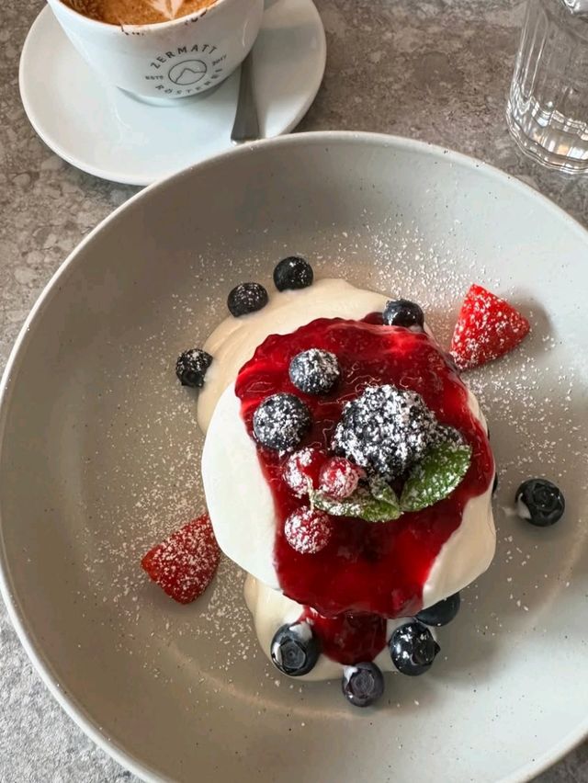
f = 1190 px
real length of the red berry sauce (millimeters) = 121
real length of the mint leaf at [359, 505] (millimeters) = 30
the metal spoon camera range (millimeters) = 514
estimated 3D distance, the strawberry slice at [185, 561] to the mint leaf at [359, 505] (millimeters) = 93
the red berry sauce grip opening (millimeters) = 80
farther from viewpoint the strawberry slice at [185, 561] vs the mint leaf at [359, 505] = strawberry slice
the red berry sauce observed depth (millimeters) = 415
